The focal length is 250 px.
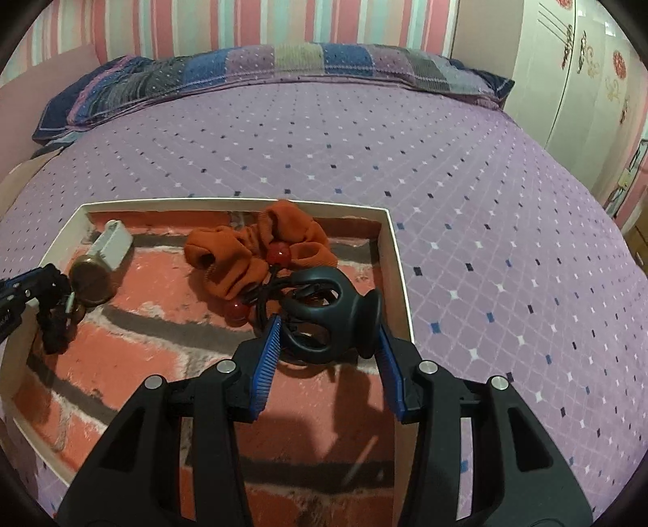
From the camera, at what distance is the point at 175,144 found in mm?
335

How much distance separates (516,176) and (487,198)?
0.516 ft

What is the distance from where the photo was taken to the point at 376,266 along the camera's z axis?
0.190m

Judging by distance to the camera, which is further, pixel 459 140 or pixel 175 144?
pixel 459 140

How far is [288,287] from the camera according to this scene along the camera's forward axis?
13.6 centimetres

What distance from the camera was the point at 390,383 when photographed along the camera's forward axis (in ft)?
0.241

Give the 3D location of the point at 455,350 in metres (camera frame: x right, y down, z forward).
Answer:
(0.092, 0.064, 0.148)

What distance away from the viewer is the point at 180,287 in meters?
0.166

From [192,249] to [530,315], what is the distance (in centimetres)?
26.7

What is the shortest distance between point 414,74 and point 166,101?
0.891 metres

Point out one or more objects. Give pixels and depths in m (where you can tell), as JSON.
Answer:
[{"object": "tray", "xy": [395, 260], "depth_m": 0.157}, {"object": "orange scrunchie", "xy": [251, 251], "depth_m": 0.145}, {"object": "black hair tie", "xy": [53, 320]}, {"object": "purple bed", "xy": [486, 183], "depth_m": 0.294}]

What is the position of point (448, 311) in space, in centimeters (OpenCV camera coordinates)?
(9.4, 4.0, 16.7)

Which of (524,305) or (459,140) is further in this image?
(459,140)

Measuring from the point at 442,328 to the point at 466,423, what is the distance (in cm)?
7.2

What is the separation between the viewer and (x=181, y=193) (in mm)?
243

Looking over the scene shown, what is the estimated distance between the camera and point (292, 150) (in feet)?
1.006

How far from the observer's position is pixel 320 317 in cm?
10.7

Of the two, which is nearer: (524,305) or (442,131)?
(524,305)
